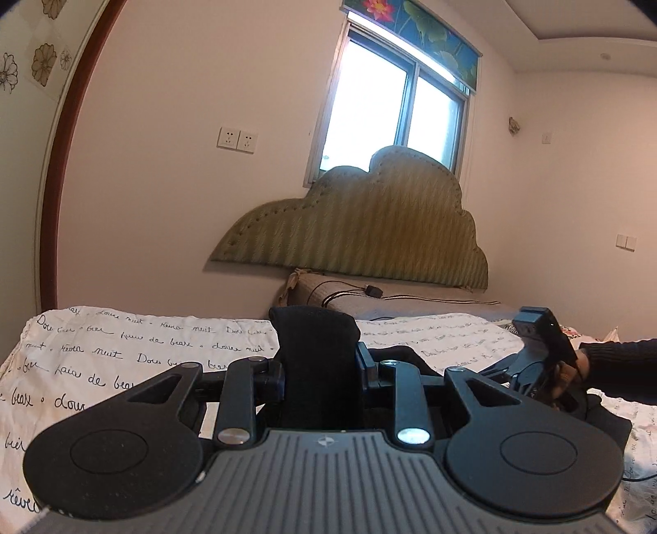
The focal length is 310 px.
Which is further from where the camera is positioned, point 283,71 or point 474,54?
point 474,54

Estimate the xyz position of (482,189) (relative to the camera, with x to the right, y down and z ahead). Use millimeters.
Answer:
(1243, -679, 2100)

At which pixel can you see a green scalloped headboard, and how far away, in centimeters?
[370, 230], 162.7 centimeters

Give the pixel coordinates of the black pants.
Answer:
(316,341)

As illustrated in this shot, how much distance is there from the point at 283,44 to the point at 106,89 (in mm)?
866

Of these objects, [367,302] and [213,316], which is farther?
[213,316]

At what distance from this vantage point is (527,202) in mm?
2135

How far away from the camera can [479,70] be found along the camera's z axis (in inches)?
71.85

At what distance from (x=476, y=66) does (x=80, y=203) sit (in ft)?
9.010

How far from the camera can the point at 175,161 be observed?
3.718ft

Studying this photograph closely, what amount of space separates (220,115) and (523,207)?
2.387m

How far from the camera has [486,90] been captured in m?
1.921

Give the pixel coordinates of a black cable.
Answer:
(335, 281)

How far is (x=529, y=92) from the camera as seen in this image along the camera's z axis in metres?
2.016

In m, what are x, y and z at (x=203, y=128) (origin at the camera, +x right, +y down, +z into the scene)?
(-0.520, -0.643, 1.151)

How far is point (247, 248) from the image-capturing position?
1341mm

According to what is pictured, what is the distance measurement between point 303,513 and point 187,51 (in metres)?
1.546

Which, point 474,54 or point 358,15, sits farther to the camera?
point 474,54

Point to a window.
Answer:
[390,111]

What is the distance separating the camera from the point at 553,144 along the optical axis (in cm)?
190.0

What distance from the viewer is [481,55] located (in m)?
1.771
